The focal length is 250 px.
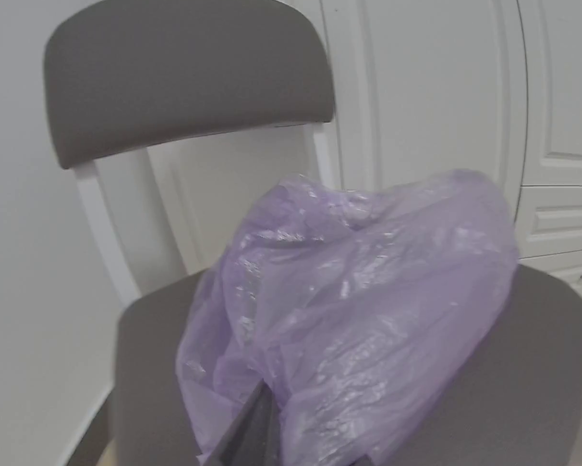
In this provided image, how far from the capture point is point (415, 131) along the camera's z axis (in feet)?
1.359

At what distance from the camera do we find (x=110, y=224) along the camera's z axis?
256 mm

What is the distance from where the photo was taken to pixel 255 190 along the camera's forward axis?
489mm

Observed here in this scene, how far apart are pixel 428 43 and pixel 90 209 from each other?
57.6 centimetres

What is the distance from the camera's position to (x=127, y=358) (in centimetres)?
18.7

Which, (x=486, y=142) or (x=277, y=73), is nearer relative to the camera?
(x=277, y=73)

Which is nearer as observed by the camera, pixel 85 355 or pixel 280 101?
pixel 280 101

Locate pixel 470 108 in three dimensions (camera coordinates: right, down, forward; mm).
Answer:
(336, -236, 379)

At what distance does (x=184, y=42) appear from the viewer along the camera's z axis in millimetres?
228

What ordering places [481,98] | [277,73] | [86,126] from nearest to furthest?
[86,126], [277,73], [481,98]

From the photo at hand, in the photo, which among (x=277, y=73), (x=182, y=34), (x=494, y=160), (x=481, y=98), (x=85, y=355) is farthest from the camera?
(x=85, y=355)

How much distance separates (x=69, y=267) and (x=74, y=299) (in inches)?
3.16

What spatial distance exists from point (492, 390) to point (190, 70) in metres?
0.383

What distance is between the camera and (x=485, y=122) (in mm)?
383

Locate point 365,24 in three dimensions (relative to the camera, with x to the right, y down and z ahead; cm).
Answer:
(13.0, -36.3, 35.1)

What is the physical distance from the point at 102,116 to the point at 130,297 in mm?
213

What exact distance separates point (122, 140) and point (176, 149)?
0.280 m

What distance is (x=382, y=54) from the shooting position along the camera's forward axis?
0.369 m

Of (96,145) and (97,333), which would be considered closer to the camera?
(96,145)

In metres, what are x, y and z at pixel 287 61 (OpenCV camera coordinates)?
(-0.004, -0.239, 0.310)

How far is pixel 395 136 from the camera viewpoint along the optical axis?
424 millimetres

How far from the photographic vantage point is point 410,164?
44.0 centimetres

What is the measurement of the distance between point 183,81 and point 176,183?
30.3cm
